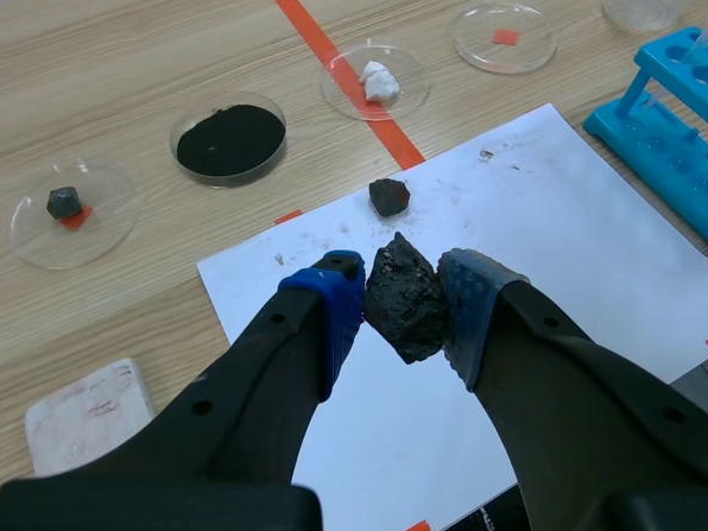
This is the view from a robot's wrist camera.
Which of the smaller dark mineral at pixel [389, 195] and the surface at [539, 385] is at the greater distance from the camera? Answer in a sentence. Of the smaller dark mineral at pixel [389, 195] and the surface at [539, 385], the one farther from the camera is the smaller dark mineral at pixel [389, 195].
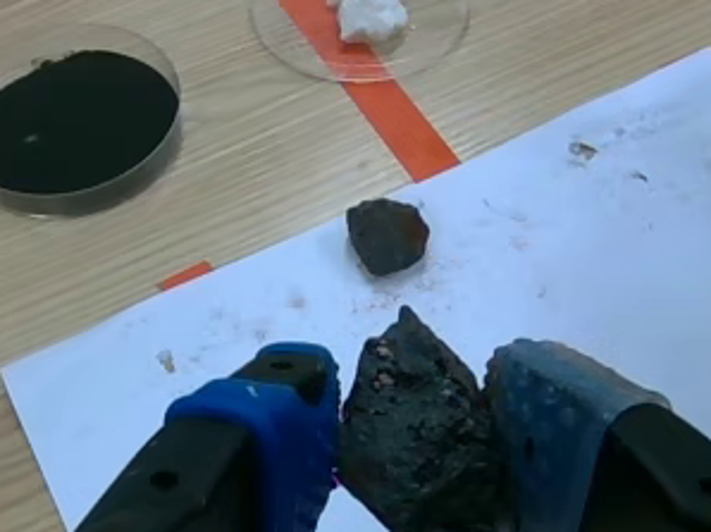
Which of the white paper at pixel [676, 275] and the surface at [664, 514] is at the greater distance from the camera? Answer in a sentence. Of the white paper at pixel [676, 275] and the surface at [664, 514], the one farther from the camera is the white paper at pixel [676, 275].
